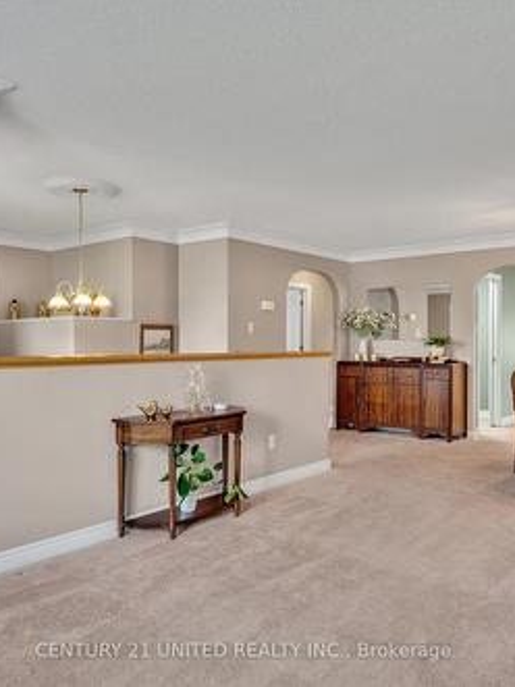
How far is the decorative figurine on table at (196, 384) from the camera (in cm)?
406.8
